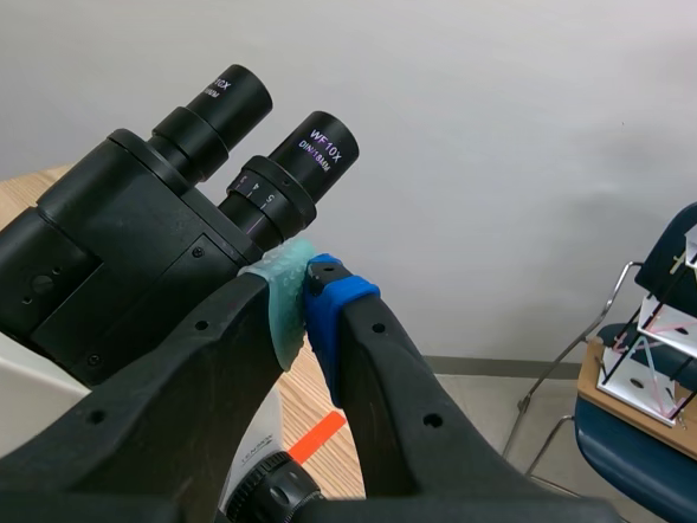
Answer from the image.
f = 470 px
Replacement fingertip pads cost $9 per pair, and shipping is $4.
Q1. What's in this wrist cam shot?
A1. A gripper with teal and blue fingertip coverings is in front of a black binocular microscope head on a wooden table, with a blue chair against a pale wall to the right.

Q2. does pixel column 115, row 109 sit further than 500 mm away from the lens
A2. yes

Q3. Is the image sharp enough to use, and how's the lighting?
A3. Yes, it's reasonably sharp and evenly lit.

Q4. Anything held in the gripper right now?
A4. No, there's no object visible between the fingertips.

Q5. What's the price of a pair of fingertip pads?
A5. A pair costs $9.

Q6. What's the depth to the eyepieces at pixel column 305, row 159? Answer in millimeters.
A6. 185 mm

